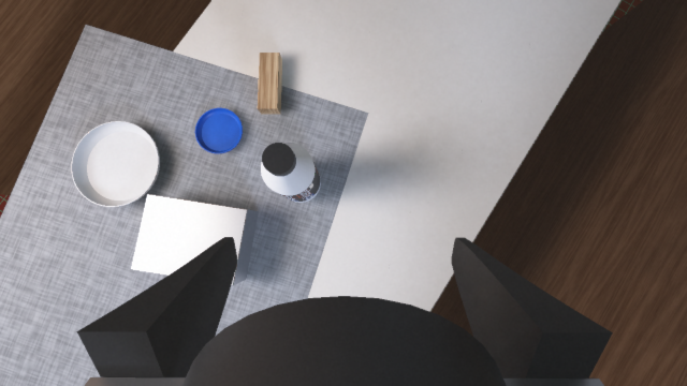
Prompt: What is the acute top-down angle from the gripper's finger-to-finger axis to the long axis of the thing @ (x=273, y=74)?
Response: Approximately 90°

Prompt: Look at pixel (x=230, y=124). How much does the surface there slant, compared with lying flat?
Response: Approximately 1°

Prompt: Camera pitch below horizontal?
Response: Approximately 84°

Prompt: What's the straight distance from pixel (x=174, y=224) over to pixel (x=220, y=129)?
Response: Approximately 148 mm

